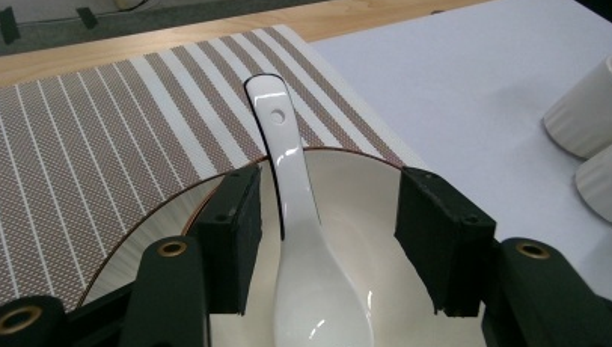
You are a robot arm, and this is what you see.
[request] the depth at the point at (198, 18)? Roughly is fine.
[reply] Somewhere near 143 centimeters.
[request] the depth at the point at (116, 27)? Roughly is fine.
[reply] Somewhere near 129 centimeters.
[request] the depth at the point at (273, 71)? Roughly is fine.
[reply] Somewhere near 28 centimeters.
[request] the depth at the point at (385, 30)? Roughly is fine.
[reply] Somewhere near 35 centimeters.
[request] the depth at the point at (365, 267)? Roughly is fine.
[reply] Somewhere near 17 centimeters.
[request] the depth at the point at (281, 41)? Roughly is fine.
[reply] Somewhere near 30 centimeters.
